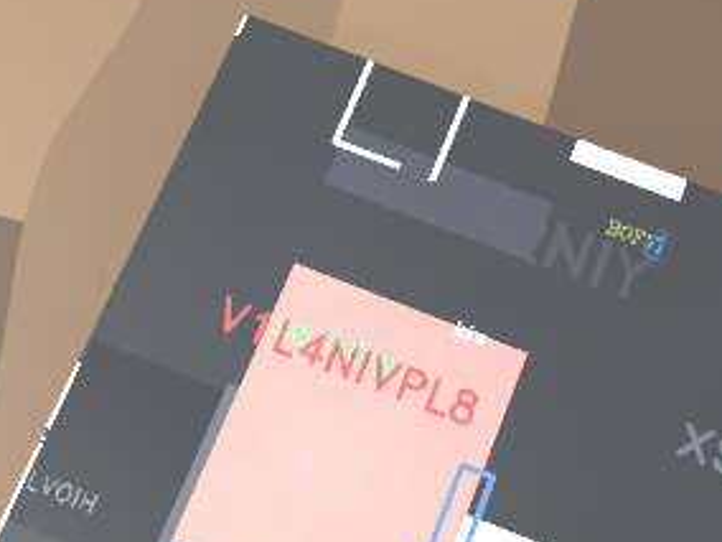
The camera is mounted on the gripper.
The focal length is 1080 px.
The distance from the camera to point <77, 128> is 8.6 inches.
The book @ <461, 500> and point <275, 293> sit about 1.9 inches from each other.
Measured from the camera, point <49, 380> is 8.1 inches away.
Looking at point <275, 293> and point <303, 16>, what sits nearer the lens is point <275, 293>.
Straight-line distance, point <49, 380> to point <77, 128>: 2.0 inches.
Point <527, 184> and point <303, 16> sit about 2.5 inches from each other.
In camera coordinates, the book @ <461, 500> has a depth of 7.0 inches.
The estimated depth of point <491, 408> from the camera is 7.1 inches.
